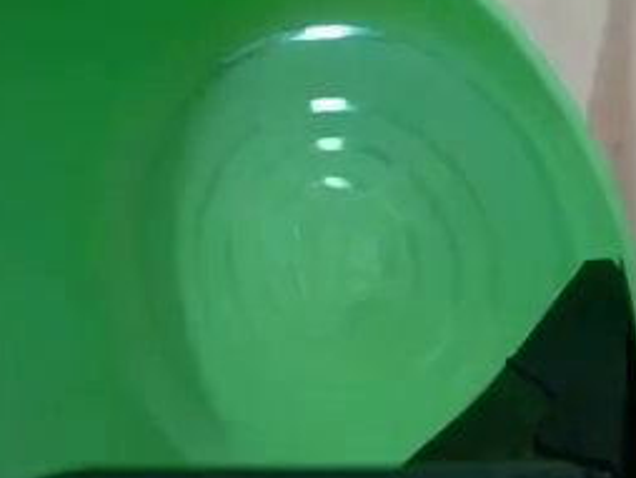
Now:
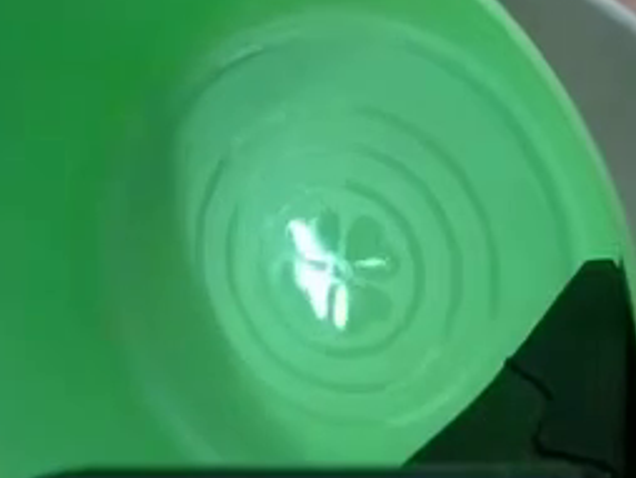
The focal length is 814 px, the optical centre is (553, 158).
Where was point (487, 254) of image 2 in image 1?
moved
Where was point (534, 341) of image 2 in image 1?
on the gripper
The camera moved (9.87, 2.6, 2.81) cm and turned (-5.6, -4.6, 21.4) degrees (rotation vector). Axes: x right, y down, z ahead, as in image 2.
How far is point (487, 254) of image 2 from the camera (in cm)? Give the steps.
Same point in image 1: it moved, so can't triangulate
Depth ~ 14.1 cm
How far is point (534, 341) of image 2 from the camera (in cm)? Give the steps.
Same point in image 1: it moves with the camera, so can't triangulate
Depth ~ 8.2 cm
